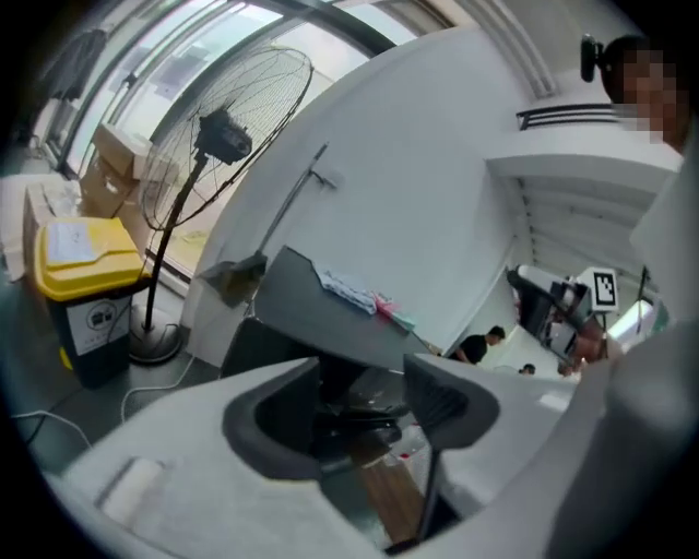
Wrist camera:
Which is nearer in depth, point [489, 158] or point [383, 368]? point [383, 368]
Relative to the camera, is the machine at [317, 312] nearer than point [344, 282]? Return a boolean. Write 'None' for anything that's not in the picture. true
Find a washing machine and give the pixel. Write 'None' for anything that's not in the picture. None
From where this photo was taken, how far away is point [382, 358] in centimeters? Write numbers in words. twenty-six centimetres
